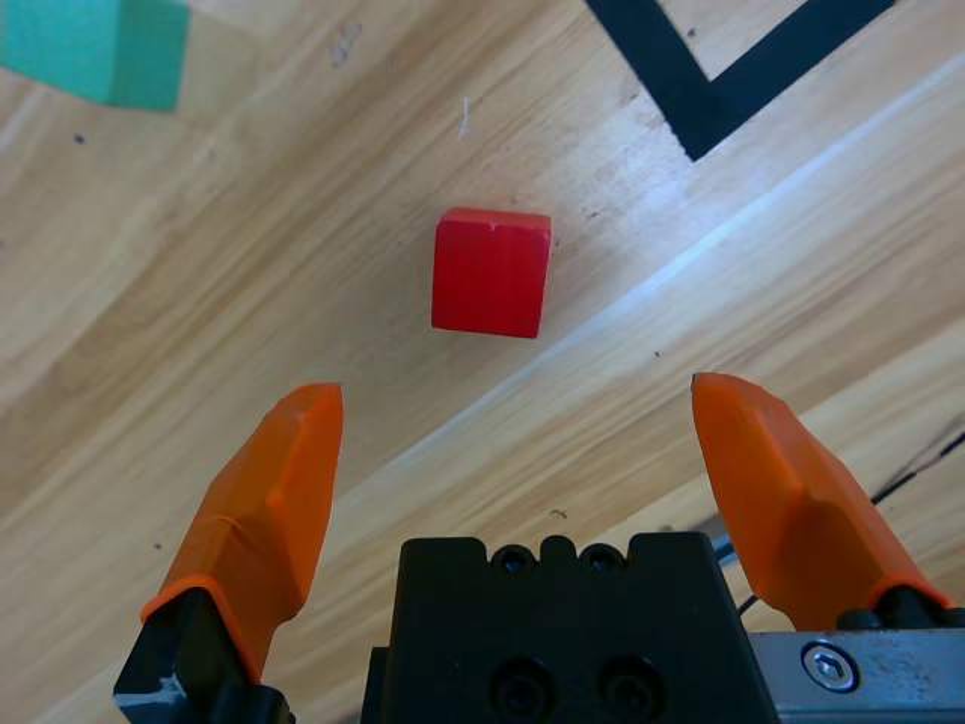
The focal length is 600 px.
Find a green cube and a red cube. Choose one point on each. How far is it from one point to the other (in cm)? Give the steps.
Green cube: pixel (106, 52), depth ~ 19.5 cm
Red cube: pixel (490, 252), depth ~ 20.6 cm
Difference across the image ~ 14.3 cm
Depth difference = 20.6 - 19.5 = 1.1 cm
Straight-line distance = sqrt(difference across the image**2 + depth difference**2) = sqrt(14.3**2 + 1.1**2) = 14.3 cm
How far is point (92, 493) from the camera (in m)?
0.31
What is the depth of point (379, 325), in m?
0.26
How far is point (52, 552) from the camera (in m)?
0.33
